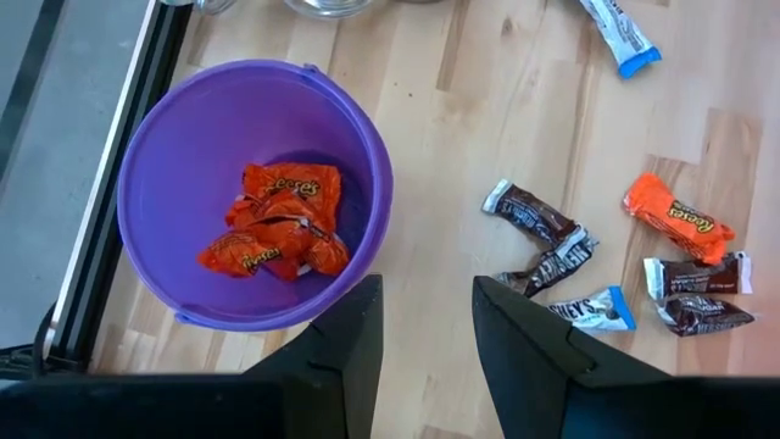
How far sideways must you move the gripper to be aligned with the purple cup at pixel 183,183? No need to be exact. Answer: Something like 15 cm to the left.
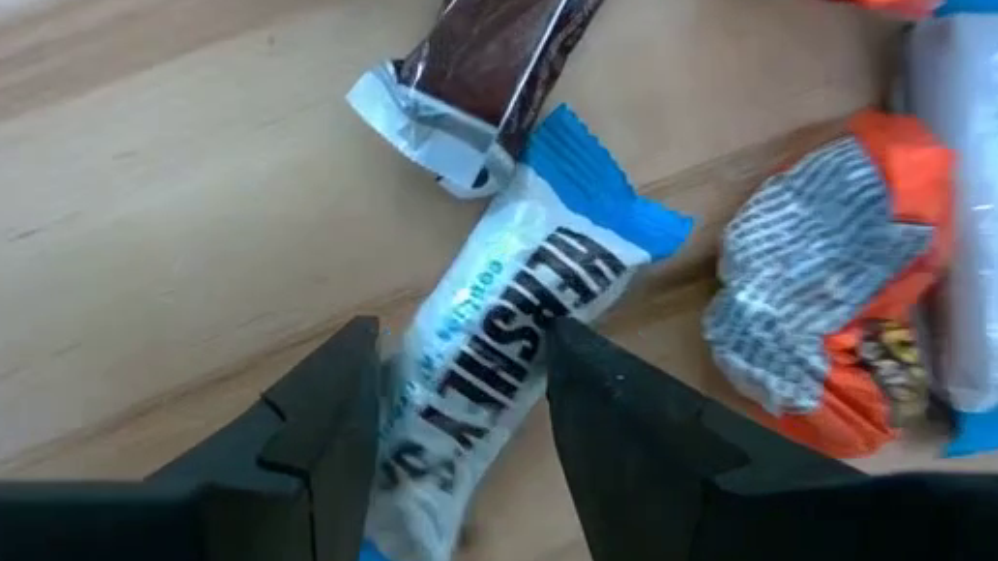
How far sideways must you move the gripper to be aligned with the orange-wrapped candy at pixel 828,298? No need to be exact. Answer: Something like 6 cm to the right.
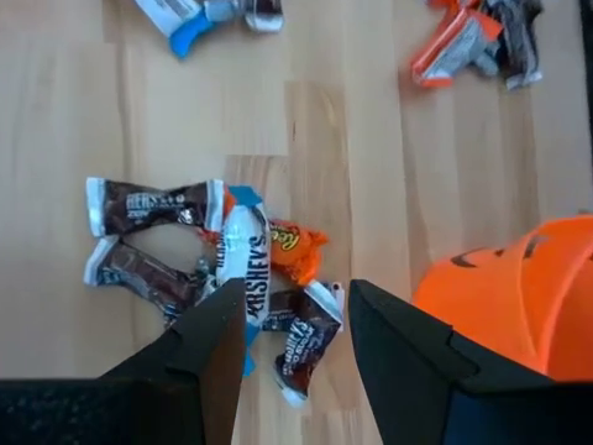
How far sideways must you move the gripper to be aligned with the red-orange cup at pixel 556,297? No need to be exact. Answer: Something like 11 cm to the right.
